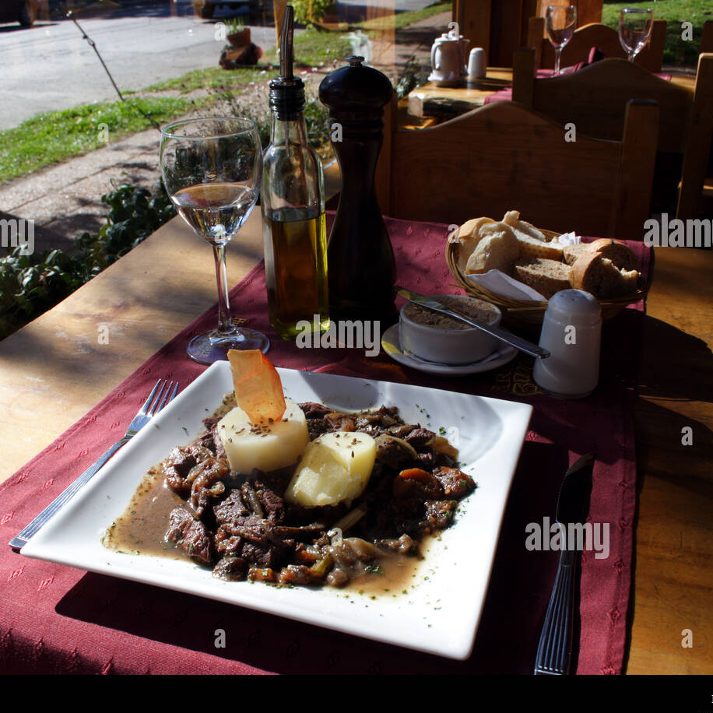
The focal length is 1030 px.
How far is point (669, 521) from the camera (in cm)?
68.9
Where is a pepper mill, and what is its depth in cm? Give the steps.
Location: (358, 196)
Edge pixels: (354, 57), (364, 320)
Apparent span = √((364 - 354)² + (320 - 57)²) = 263 px
Real span ≈ 22.9 cm
Depth = focal length · real span / apparent span = 1030 · 22.9 / 263 = 89.7 cm
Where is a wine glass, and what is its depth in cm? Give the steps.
Location: (213, 205)
Edge pixels: (207, 118), (226, 357)
Apparent span = √((226 - 207)² + (357 - 118)²) = 240 px
Real span ≈ 19.2 cm
Depth = focal length · real span / apparent span = 1030 · 19.2 / 240 = 82.4 cm
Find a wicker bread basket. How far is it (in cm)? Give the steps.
Location: (528, 307)
Edge pixels: (453, 276), (641, 299)
Apparent span = √((641 - 453)² + (299 - 276)²) = 189 px
Real span ≈ 16.0 cm
Depth = focal length · real span / apparent span = 1030 · 16.0 / 189 = 87.2 cm
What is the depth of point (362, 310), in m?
0.928
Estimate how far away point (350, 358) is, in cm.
90.3
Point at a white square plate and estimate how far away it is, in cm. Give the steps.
Location: (333, 609)
Edge pixels: (61, 511), (499, 515)
Apparent span = √((499 - 61)² + (515 - 511)²) = 438 px
Real span ≈ 27.4 cm
Depth = focal length · real span / apparent span = 1030 · 27.4 / 438 = 64.4 cm
